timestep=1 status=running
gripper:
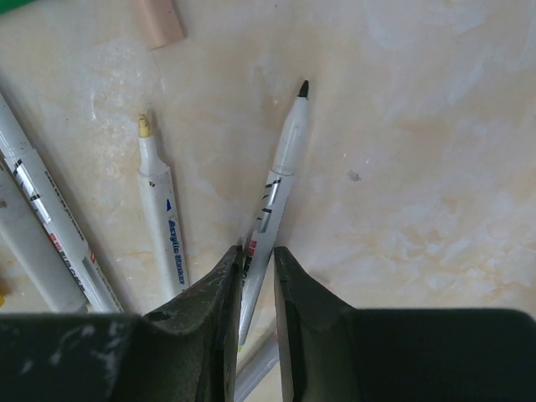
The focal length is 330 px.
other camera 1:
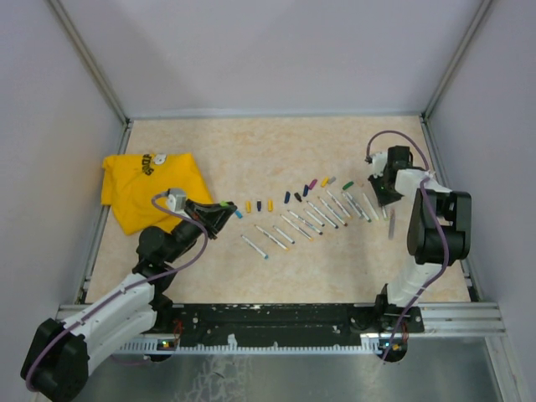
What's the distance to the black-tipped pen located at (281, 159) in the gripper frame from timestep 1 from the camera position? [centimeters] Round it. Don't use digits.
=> Thirteen centimetres
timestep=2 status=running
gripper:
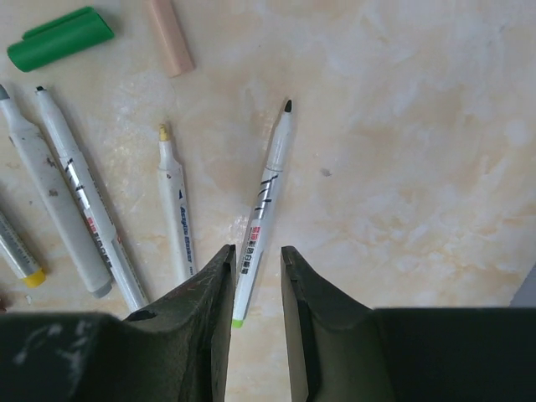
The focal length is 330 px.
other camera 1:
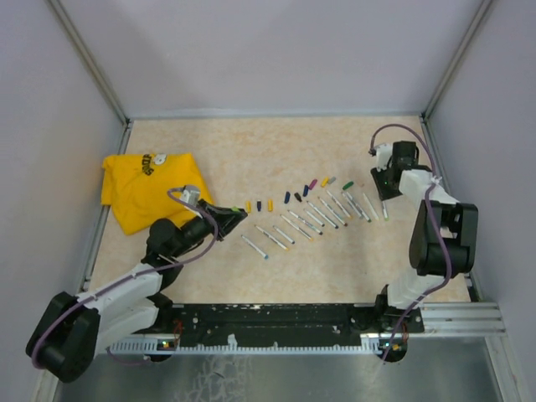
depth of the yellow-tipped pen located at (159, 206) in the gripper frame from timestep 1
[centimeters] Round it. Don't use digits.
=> Thirteen centimetres
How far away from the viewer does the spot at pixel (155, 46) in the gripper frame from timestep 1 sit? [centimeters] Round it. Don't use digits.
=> Eleven centimetres
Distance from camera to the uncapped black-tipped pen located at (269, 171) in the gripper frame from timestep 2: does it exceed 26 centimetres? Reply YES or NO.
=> NO
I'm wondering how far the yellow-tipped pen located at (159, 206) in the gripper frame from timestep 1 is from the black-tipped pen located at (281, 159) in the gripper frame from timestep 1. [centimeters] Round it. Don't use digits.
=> Five centimetres
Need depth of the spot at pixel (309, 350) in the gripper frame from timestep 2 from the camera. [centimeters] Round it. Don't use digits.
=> Seven centimetres
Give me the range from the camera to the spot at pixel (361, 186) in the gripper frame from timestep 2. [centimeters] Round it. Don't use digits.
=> Nineteen centimetres
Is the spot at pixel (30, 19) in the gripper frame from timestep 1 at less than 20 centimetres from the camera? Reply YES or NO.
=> YES
